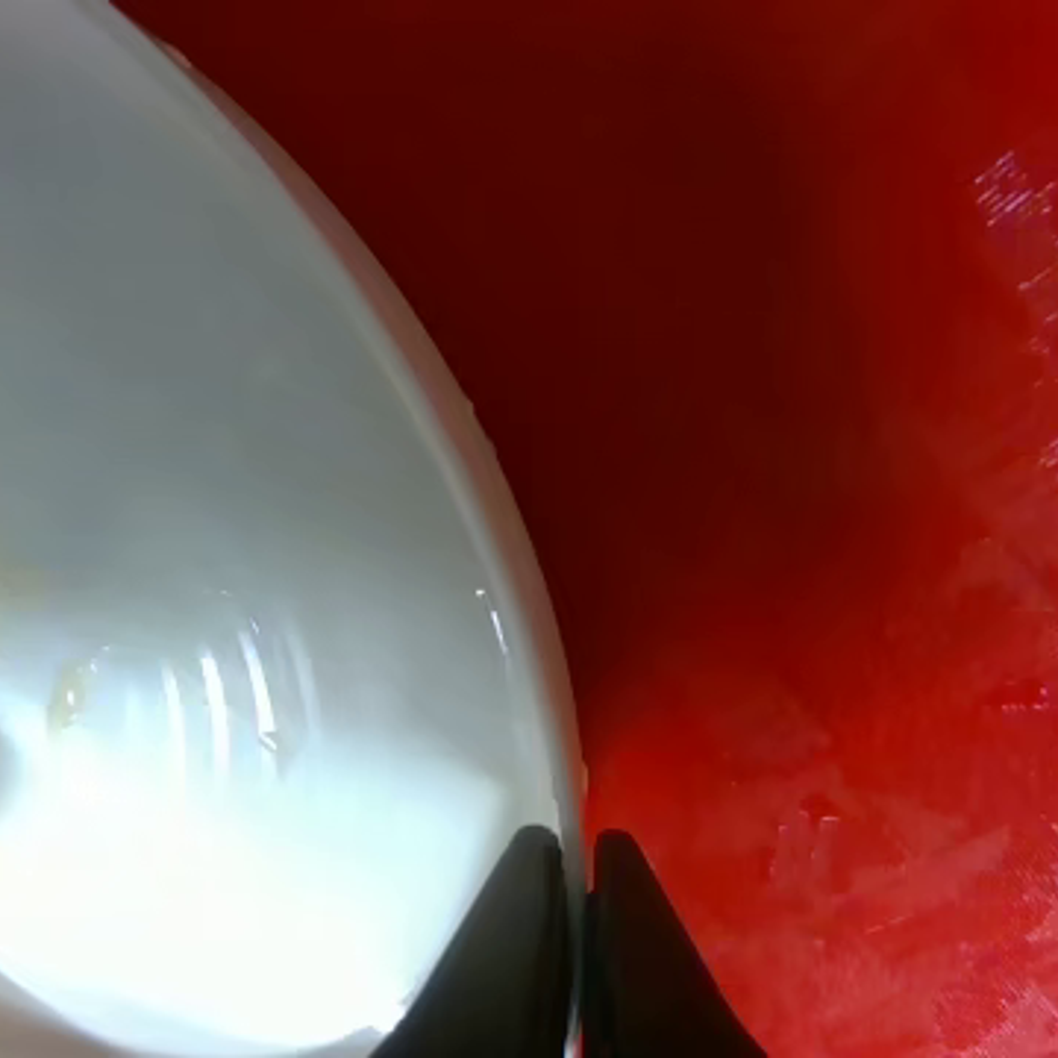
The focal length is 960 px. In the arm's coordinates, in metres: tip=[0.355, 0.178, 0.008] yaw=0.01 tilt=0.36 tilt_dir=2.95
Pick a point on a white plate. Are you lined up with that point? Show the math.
White plate: at (86, 283)
Going straight down, the gripper lands at: (614, 791)
Offset right in the image ≈ -0.062 m
Offset up in the image ≈ 0.054 m
Image right, in the arm's axes = (cos(yaw), sin(yaw)) = (cos(0.01), sin(0.01)) = (1.000, 0.010)
Image up, in the arm's axes = (-sin(yaw), cos(yaw)) = (-0.010, 1.000)
Move = offset right · image right + offset up · image up = -0.062 · (1.000, 0.010) + 0.054 · (-0.010, 1.000) = (-0.063, 0.053) m
Target = tip + move = (0.355, 0.178) + (-0.063, 0.053) = (0.292, 0.231) m
Length of the move = √((-0.063)² + 0.053²) = 0.082 m
Lined up (within 0.02 m)? 0.082 ≥ 0.02, so no
